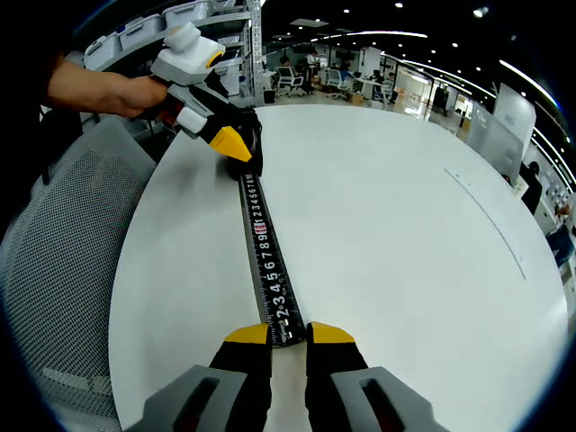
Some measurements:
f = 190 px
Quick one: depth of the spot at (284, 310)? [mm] Approx. 117 mm
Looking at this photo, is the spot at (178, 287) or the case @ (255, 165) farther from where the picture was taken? The case @ (255, 165)
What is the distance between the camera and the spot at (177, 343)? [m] Approx. 0.111 m
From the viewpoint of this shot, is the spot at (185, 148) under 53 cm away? Yes
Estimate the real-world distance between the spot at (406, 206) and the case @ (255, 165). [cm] Approx. 20.2 cm
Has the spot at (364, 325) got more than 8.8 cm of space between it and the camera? Yes
